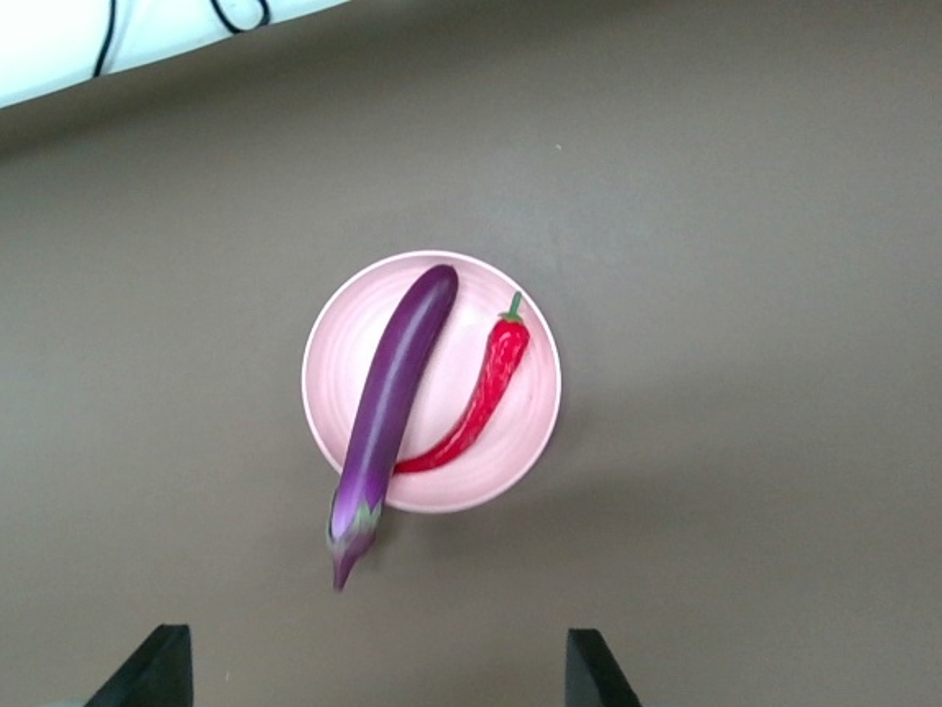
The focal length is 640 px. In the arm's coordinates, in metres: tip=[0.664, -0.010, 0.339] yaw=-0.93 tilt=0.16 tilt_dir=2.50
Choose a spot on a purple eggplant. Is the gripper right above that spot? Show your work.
Purple eggplant: at (393, 396)
Where the gripper would land: (473, 425)
Gap right in the picture ~ -0.056 m
Gap up in the picture ~ 0.025 m
Picture right, in the arm's axes = (cos(yaw), sin(yaw)) = (cos(-0.93), sin(-0.93)) = (0.598, -0.802)
Picture up, in the arm's axes = (-sin(yaw), cos(yaw)) = (0.802, 0.598)
Move = gap right * picture right + gap up * picture up = -0.056 * (0.598, -0.802) + 0.025 * (0.802, 0.598) = (-0.013, 0.060) m
Target = tip + move = (0.664, -0.010) + (-0.013, 0.060) = (0.651, 0.050) m
Distance to move = sqrt((-0.013)**2 + 0.060**2) = 0.061 m
Lined up (within 0.02 m)? 0.061 >= 0.02, so no
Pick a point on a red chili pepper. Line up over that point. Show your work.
Red chili pepper: at (480, 402)
Where the gripper would land: (473, 425)
Gap right in the picture ~ 0.005 m
Gap up in the picture ~ 0.017 m
Picture right, in the arm's axes = (cos(yaw), sin(yaw)) = (cos(-0.93), sin(-0.93)) = (0.598, -0.802)
Picture up, in the arm's axes = (-sin(yaw), cos(yaw)) = (0.802, 0.598)
Move = gap right * picture right + gap up * picture up = 0.005 * (0.598, -0.802) + 0.017 * (0.802, 0.598) = (0.017, 0.006) m
Target = tip + move = (0.664, -0.010) + (0.017, 0.006) = (0.681, -0.004) m
Distance to move = sqrt(0.017**2 + 0.006**2) = 0.018 m
Lined up before moving (within 0.02 m)? 0.018 < 0.02, so yes
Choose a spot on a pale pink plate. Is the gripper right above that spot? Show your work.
Pale pink plate: at (329, 353)
Where the gripper would land: (473, 425)
Gap right in the picture ~ -0.112 m
Gap up in the picture ~ 0.055 m
Picture right, in the arm's axes = (cos(yaw), sin(yaw)) = (cos(-0.93), sin(-0.93)) = (0.598, -0.802)
Picture up, in the arm's axes = (-sin(yaw), cos(yaw)) = (0.802, 0.598)
Move = gap right * picture right + gap up * picture up = -0.112 * (0.598, -0.802) + 0.055 * (0.802, 0.598) = (-0.023, 0.123) m
Target = tip + move = (0.664, -0.010) + (-0.023, 0.123) = (0.641, 0.113) m
Distance to move = sqrt((-0.023)**2 + 0.123**2) = 0.125 m
Lined up (within 0.02 m)? 0.125 >= 0.02, so no
